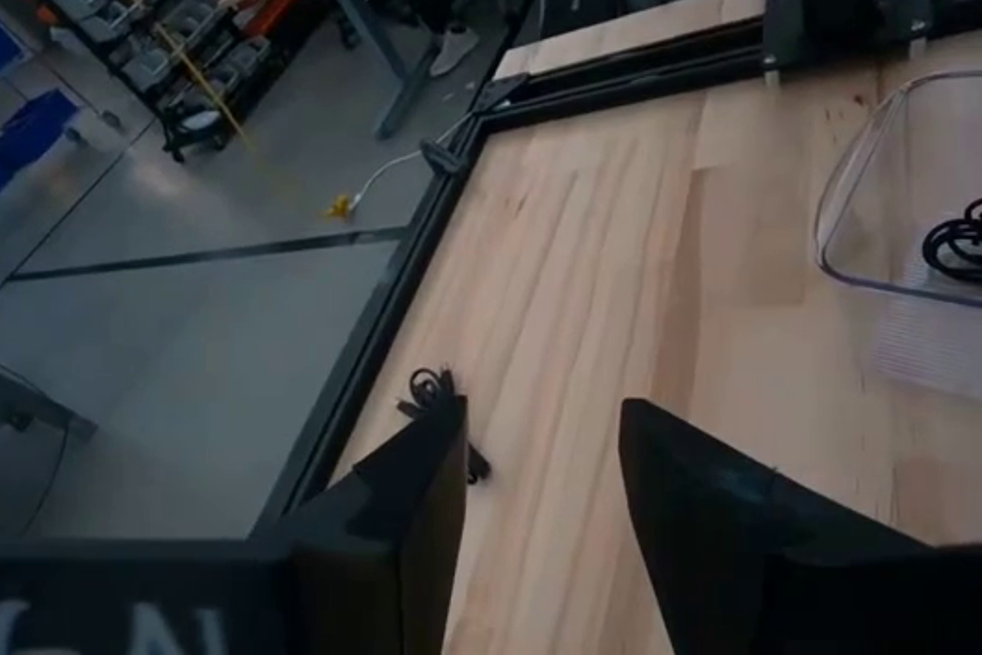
Give me the in-plane correction for aiming the gripper at the bin near x=942, y=193. Report lengths in cm.
28.6 cm right; 0.3 cm up
What depth does the camera see the bin near x=942, y=193 at? Report lengths in cm.
40.1 cm
